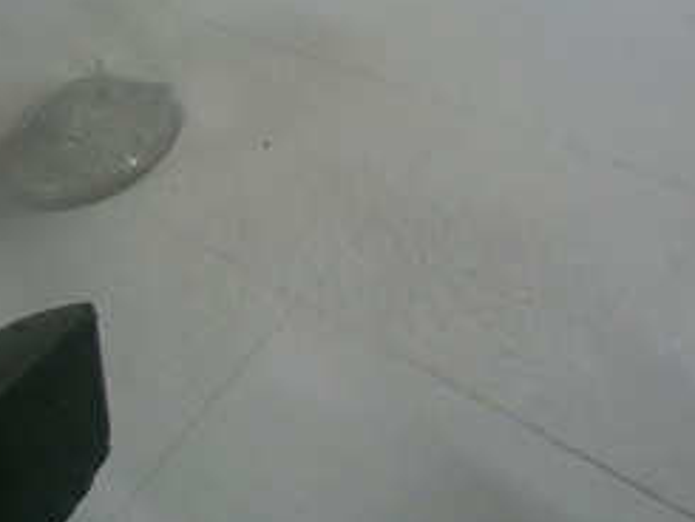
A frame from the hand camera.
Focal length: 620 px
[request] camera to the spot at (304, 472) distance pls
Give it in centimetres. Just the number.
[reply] 14.4
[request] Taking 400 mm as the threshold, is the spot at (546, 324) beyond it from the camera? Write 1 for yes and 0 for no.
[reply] 0
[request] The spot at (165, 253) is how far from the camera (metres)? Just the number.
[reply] 0.190
